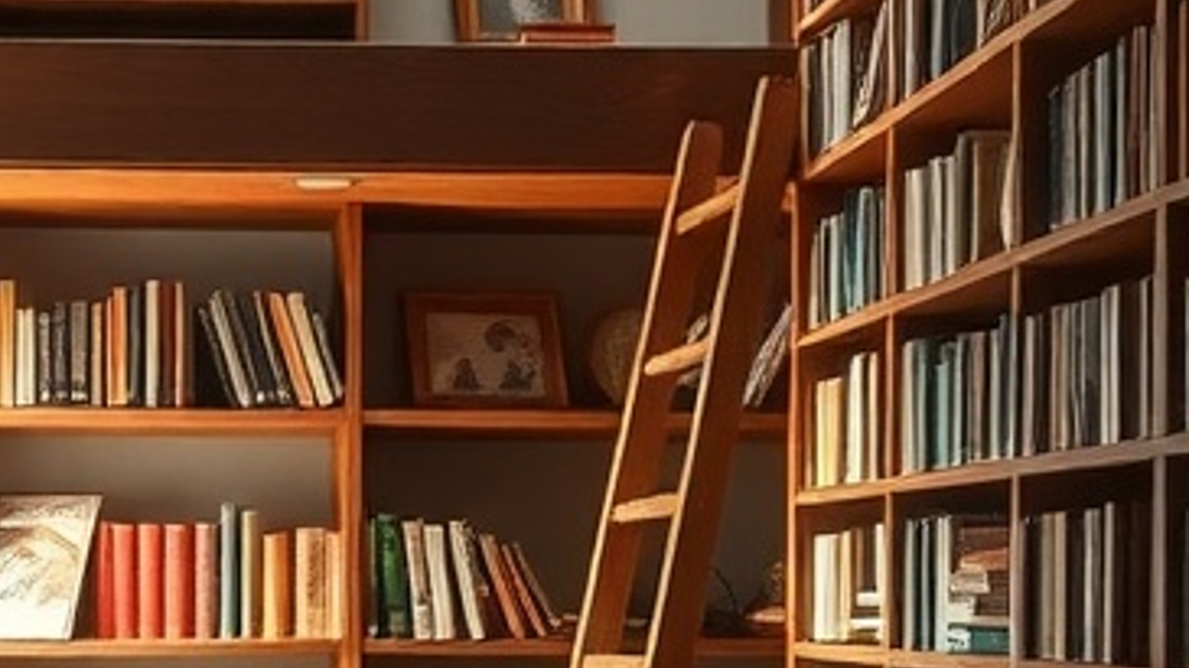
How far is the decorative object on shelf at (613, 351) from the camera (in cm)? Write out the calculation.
Edges: (631, 305), (612, 408)
Real size ~ 20.0 cm
Size in the image = sqrt((631 - 612)**2 + (408 - 305)**2) = 105 px
Focal length ~ 2940 px
Depth = focal length * real size / size in the image = 2940 * 20.0 / 105 = 560.0 cm
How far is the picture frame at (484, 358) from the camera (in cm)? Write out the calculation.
Edges: (406, 351), (562, 351)
Real size ~ 30.1 cm
Size in the image = 562 - 406 = 156 px
Depth = focal length * real size / size in the image = 2940 * 30.1 / 156 = 567.3 cm
